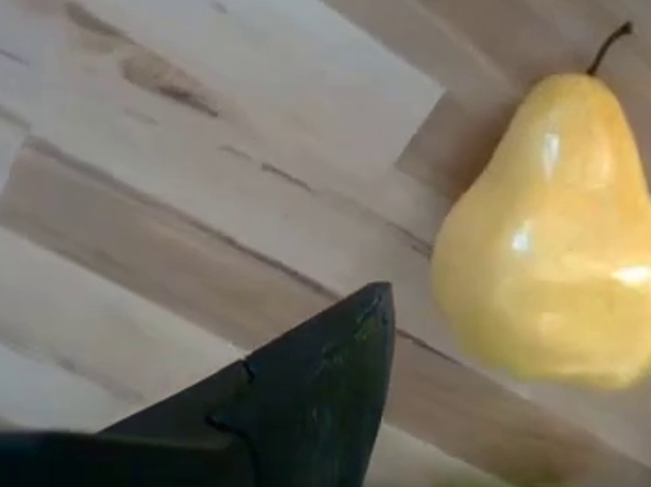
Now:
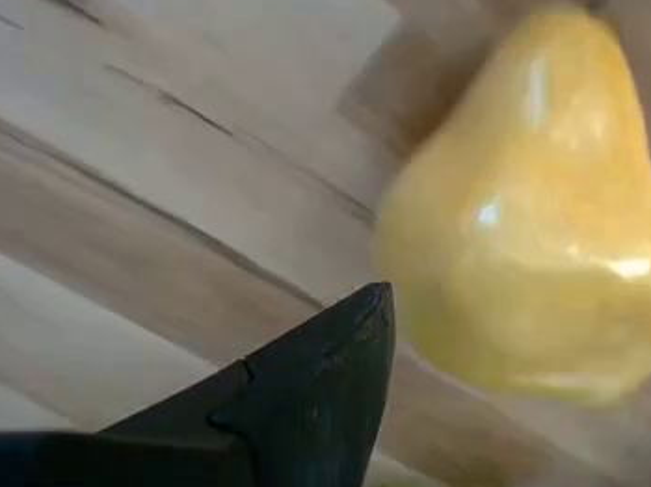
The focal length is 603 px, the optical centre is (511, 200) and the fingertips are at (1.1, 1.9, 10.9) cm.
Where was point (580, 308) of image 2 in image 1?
[593, 312]
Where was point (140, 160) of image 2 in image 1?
[247, 217]
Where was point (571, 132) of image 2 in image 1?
[580, 171]
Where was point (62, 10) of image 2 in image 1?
[188, 107]
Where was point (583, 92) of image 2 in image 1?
[587, 138]
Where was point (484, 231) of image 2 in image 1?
[516, 255]
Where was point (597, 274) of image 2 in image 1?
[605, 283]
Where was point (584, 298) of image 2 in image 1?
[596, 303]
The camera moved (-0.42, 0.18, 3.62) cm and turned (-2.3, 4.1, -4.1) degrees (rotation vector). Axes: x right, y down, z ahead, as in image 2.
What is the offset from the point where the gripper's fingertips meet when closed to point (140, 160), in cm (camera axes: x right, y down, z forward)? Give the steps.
Same point in image 1: (247, 217)
Lens distortion: small
Without the rotation = (247, 217) rotated by (2.3, -4.1, 4.1) degrees = (194, 172)
Shift in x = 194 − 140 = 54 px
Pixels from centre = 194 − 511 = -317 px
Depth = (focal length × move right − pixels from centre × move ahead) ÷ shift = (603 × (-0.42) − (-317) × 3.62) ÷ 54 = (-253.26 − (-1147.54)) ÷ 54 = 894.28 ÷ 54 = 16.6 cm
Right of the camera = (x − centre x) × depth ÷ focal length = (140 − 511) × 16.6 ÷ 603 = -10.2 cm
Down from the camera = (y − centre y) × depth ÷ focal length = (160 − 200) × 16.6 ÷ 603 = -1.1 cm
From the fingertips = (right, down, depth) − fingertips = (-10.2, -1.1, 16.6) − (1.1, 1.9, 10.9) = (-11.3, -3.0, 5.7) cm
Between the fingers? no
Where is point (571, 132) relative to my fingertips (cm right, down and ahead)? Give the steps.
Same point in image 1: (580, 171)
Lens distortion: small
Without the rotation = (580, 171) rotated by (2.3, -4.1, 4.1) degrees = (539, 150)
Shift in x = 539 − 571 = -32 px
Pixels from centre = 539 − 511 = 28 px
Depth = (focal length × move right − pixels from centre × move ahead) ÷ shift = (603 × (-0.42) − 28 × 3.62) ÷ (-32) = (-253.26 − 101.36) ÷ (-32) = -354.62 ÷ (-32) = 11.1 cm
Right of the camera = (x − centre x) × depth ÷ focal length = (571 − 511) × 11.1 ÷ 603 = 1.1 cm
Down from the camera = (y − centre y) × depth ÷ focal length = (132 − 200) × 11.1 ÷ 603 = -1.3 cm
From the fingertips = (right, down, depth) − fingertips = (1.1, -1.3, 11.1) − (1.1, 1.9, 10.9) = (0.0, -3.2, 0.2) cm
Between the fingers? no
